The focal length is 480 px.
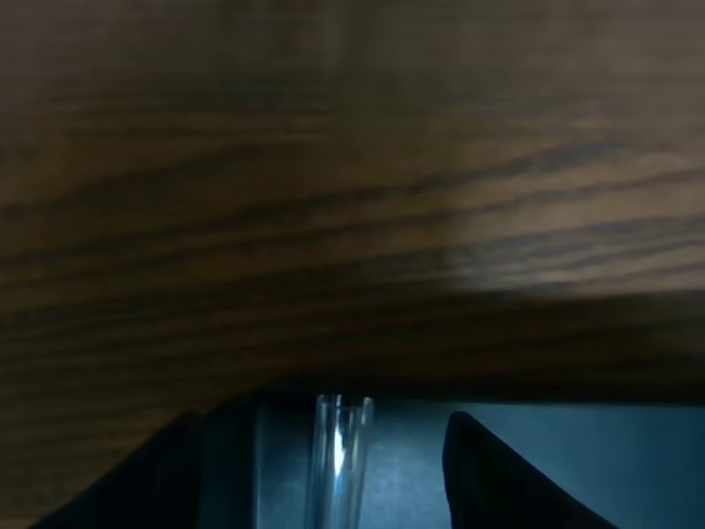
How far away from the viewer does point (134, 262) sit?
0.147 meters

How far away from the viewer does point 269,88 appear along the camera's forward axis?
0.489 ft

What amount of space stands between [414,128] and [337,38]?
38 mm

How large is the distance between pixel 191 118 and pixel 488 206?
98mm

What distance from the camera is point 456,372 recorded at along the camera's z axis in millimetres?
151

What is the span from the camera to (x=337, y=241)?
150mm

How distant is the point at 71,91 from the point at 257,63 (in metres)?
0.061

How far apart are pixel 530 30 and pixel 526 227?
0.203 feet

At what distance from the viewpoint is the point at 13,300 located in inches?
5.76

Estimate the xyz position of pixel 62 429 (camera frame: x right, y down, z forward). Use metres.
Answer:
(-0.094, 0.054, 0.147)

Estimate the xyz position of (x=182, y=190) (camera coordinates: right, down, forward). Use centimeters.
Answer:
(-5.4, -2.4, 14.8)

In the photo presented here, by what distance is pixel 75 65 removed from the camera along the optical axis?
147 mm

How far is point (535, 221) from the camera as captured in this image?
152 millimetres

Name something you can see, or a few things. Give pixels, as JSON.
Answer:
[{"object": "clear glass test tube", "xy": [344, 463]}]

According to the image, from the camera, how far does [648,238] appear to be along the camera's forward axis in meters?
0.154
